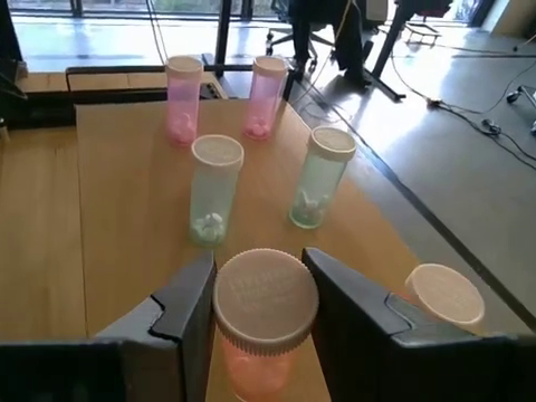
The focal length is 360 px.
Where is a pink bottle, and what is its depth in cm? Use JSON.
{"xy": [183, 67], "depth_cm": 24.5}
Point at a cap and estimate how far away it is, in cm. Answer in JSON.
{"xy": [265, 299], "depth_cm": 8.5}
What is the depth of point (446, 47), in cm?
380.8
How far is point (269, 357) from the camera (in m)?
0.088
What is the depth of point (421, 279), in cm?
13.5
